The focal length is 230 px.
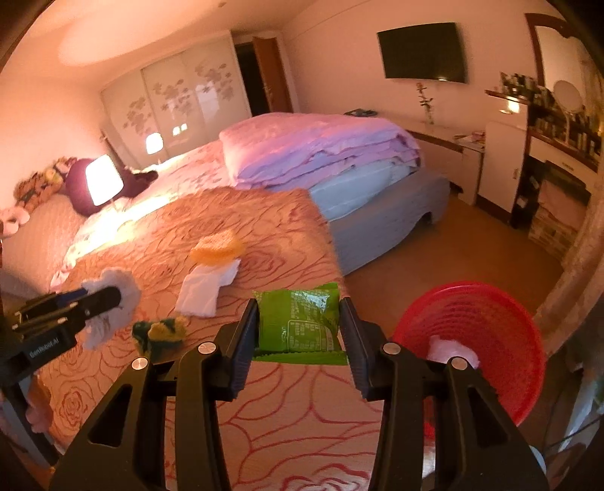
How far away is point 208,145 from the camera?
2.076 metres

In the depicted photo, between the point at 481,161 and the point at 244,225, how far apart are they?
147.4 cm

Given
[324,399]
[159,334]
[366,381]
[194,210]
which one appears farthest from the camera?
[194,210]

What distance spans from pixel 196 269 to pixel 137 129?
3848mm

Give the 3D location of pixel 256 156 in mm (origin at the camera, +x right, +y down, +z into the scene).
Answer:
(-159, -337, 794)

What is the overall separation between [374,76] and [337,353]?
274.9 cm

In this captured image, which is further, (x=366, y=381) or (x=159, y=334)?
(x=159, y=334)

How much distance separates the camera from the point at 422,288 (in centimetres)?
88.4

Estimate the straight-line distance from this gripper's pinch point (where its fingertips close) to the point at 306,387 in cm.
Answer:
7.6

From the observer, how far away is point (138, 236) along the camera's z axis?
1.379 ft

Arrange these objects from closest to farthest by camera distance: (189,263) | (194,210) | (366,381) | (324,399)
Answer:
(366,381), (324,399), (189,263), (194,210)

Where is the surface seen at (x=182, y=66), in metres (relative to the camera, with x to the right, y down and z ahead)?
(-1.785, -2.765, 2.369)

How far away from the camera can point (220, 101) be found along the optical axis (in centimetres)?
296.3

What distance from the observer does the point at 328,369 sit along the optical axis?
6.55 inches

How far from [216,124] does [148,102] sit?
4.075 feet

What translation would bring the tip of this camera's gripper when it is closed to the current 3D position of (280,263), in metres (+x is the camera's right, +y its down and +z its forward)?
(-0.024, -0.019, 0.146)

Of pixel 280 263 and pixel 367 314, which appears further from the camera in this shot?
pixel 367 314

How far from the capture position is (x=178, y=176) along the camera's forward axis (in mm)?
1296

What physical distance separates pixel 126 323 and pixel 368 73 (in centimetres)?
285.2

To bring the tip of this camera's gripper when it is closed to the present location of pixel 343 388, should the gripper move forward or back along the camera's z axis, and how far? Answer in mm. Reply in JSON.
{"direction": "forward", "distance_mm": 22}

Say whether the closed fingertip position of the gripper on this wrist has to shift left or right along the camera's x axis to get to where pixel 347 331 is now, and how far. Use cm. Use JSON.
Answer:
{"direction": "right", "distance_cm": 2.0}

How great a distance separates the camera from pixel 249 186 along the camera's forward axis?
78.2 cm

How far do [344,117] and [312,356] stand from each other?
4.440ft

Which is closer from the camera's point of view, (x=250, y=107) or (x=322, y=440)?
(x=322, y=440)

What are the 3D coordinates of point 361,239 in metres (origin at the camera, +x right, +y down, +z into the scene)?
(0.252, -0.038, 0.939)

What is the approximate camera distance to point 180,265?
0.307 meters

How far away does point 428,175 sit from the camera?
1.005m
